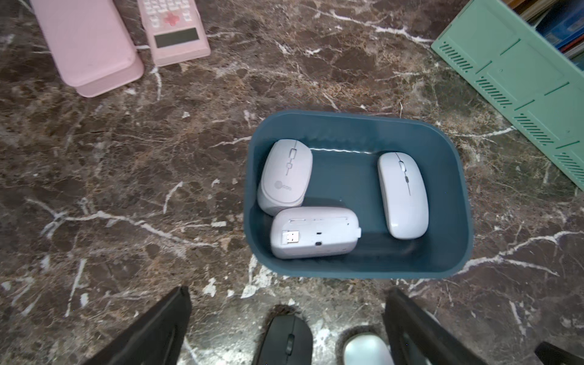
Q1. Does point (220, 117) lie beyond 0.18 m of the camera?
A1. Yes

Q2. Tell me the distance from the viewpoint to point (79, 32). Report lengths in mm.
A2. 264 mm

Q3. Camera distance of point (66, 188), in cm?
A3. 25 cm

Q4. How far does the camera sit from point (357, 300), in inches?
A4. 10 in

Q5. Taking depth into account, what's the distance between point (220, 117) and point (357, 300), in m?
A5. 0.29 m

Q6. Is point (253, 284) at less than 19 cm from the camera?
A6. No

